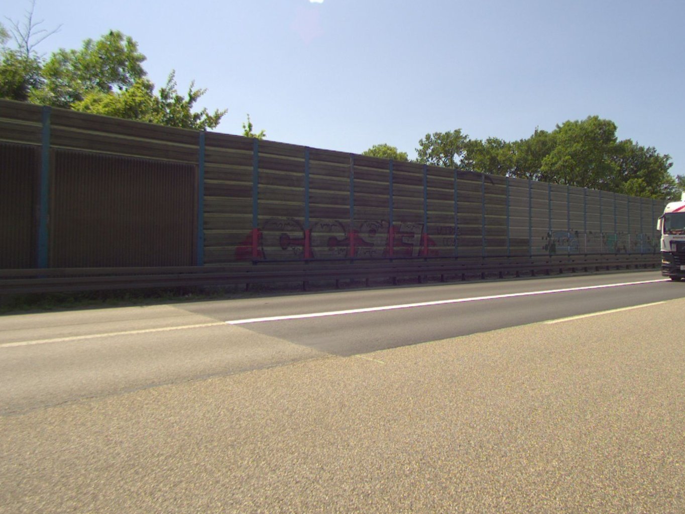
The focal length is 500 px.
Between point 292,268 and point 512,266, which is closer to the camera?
point 292,268

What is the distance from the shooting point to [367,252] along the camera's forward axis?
763 inches

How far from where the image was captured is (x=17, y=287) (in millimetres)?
11579

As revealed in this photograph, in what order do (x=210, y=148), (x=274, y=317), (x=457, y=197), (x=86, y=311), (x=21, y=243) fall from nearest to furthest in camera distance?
(x=274, y=317) < (x=86, y=311) < (x=21, y=243) < (x=210, y=148) < (x=457, y=197)

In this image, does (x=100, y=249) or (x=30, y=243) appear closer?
(x=30, y=243)

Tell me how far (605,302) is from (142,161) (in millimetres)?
13176

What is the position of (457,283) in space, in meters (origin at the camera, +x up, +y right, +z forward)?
(-0.98, 4.40, 18.86)

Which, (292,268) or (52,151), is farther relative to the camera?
(292,268)

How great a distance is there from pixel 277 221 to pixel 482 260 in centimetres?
957

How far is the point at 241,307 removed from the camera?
38.2 feet

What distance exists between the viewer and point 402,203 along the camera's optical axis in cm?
2048

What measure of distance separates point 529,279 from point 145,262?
15.3m

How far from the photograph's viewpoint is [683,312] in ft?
34.9

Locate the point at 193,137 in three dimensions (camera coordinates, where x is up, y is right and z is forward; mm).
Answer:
(3523, -4527, 15414)

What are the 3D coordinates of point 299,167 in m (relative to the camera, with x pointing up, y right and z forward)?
(3.05, -1.50, 17.58)

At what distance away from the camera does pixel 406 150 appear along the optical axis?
7221 cm

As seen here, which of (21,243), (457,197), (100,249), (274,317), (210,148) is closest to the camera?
(274,317)

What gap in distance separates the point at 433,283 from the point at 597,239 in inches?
664

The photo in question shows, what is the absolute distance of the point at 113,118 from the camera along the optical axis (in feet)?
46.1

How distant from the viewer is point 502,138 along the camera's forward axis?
72.9 meters

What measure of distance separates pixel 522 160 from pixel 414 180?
179ft

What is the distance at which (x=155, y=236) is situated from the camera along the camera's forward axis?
14668 mm

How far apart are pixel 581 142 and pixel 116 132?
2402 inches
